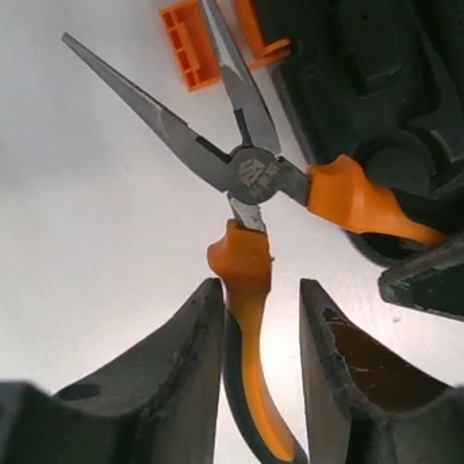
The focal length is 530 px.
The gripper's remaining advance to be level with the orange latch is 13.1 centimeters.
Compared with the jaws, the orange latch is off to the left.
